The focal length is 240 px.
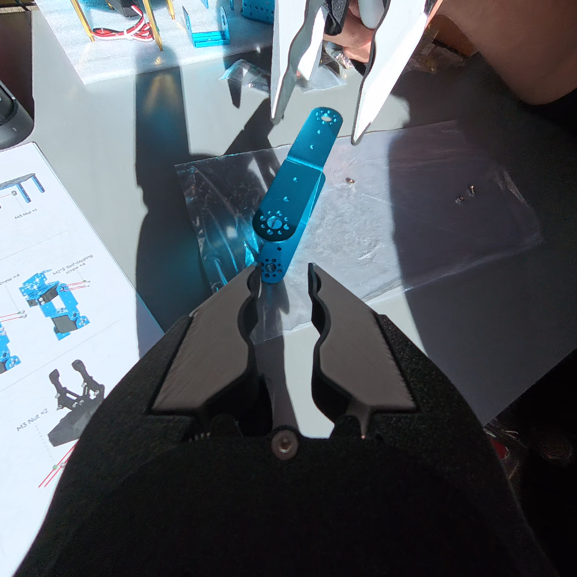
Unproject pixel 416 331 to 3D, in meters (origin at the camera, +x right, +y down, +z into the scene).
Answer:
(0.097, 0.033, 0.183)

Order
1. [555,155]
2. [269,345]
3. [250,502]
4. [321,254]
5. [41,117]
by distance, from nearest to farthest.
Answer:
[250,502], [269,345], [321,254], [41,117], [555,155]

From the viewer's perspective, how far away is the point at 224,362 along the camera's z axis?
2.94 inches

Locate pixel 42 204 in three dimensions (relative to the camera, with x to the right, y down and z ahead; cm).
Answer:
(-18.9, -6.4, 18.6)

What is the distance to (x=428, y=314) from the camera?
18.9 centimetres

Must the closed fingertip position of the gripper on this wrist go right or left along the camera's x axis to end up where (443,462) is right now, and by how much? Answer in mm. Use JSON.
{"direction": "right", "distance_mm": 33}

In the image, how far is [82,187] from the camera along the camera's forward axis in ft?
0.647

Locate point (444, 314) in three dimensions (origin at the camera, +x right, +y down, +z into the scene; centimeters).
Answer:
(12.2, 2.1, 19.0)

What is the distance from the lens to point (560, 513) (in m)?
0.201

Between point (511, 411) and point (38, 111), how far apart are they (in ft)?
1.550

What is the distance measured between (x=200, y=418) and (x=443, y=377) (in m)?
0.068

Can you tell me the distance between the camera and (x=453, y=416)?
0.061 meters

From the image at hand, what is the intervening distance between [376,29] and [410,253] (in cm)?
14.7

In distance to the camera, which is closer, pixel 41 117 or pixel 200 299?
pixel 200 299

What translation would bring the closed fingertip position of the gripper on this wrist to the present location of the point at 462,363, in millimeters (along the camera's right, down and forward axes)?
(127, 69, 24)

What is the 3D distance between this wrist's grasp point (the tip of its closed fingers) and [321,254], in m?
0.056

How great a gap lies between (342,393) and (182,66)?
0.370 meters

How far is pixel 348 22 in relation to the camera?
0.195m

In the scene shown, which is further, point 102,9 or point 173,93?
point 102,9

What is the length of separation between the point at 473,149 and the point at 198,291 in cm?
32.9

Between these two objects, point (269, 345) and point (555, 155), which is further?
point (555, 155)

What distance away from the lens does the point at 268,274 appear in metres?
0.172

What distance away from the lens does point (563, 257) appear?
0.738 feet

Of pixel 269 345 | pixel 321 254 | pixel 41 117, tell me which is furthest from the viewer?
pixel 41 117

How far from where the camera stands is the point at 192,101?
25.2 cm

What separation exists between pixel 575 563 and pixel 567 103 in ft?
1.460

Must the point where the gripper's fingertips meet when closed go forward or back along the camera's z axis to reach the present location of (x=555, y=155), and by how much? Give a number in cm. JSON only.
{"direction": "forward", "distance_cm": 13.0}
